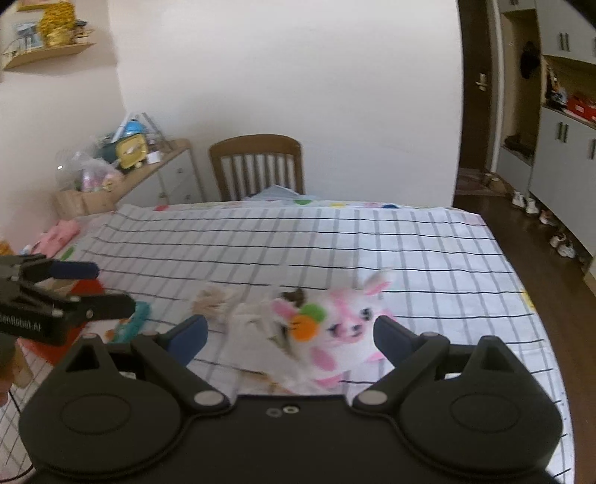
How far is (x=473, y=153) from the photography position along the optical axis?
227.9 cm

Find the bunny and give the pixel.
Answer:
[335,327]

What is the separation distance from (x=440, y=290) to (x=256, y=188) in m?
1.045

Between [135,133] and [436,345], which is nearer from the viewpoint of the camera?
[436,345]

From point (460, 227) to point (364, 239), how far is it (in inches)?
7.96

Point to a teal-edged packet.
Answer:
[130, 324]

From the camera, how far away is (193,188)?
127.3cm

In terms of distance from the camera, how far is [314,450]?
0.138ft

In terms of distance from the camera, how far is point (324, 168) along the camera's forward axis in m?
1.223

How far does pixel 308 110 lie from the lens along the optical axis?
107.2 cm

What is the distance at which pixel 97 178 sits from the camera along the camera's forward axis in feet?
2.612

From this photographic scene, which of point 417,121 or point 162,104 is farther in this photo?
point 162,104

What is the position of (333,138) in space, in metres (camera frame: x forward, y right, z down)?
(1.134, 0.184, -0.506)

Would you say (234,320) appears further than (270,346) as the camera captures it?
Yes

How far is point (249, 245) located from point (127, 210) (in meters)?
0.413

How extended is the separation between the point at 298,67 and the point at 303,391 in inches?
45.37

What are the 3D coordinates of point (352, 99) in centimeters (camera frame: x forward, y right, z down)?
(101.6, 25.4, -64.6)

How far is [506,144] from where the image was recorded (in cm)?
199.3

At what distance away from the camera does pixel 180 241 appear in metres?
0.534
